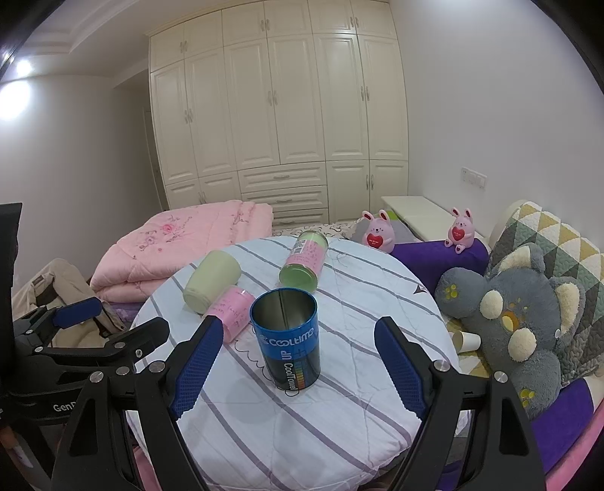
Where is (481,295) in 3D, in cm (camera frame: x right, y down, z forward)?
(60.5, 12.1, 58.3)

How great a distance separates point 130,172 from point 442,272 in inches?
143.80

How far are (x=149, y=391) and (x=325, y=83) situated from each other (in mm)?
2184

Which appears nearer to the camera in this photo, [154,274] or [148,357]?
[148,357]

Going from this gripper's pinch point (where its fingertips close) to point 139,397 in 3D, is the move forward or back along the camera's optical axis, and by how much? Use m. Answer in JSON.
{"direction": "back", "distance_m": 0.072}

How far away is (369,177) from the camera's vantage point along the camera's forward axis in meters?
2.00

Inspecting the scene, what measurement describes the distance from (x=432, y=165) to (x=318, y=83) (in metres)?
1.17

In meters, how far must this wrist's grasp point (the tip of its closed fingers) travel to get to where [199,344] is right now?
0.06

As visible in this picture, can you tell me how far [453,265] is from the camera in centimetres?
71.6

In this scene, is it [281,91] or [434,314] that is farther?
[281,91]

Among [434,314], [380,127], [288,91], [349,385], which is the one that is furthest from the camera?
[380,127]

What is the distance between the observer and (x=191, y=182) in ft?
6.57

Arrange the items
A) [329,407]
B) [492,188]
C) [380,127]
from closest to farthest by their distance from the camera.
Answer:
[329,407] < [492,188] < [380,127]

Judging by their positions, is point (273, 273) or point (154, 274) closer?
point (273, 273)

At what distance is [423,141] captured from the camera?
1.52 metres

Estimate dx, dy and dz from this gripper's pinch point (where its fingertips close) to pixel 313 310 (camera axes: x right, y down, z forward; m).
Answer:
(0.014, 0.012, 0.089)

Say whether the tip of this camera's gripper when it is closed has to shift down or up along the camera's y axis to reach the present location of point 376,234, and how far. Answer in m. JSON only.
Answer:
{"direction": "up", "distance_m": 0.117}

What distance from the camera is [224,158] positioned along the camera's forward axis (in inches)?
75.03

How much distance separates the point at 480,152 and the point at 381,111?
1.10 meters

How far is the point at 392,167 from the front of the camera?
193.3 cm

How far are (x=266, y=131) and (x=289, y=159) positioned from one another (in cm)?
32.8

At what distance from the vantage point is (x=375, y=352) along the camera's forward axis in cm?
27.7

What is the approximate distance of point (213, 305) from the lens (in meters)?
0.32

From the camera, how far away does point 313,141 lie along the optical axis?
1.85m

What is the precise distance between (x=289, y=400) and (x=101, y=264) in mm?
1236

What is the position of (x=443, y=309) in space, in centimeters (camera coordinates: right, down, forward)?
(52.6, 18.3, 70.8)

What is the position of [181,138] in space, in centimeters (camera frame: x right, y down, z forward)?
(-109.3, -113.8, 178.3)
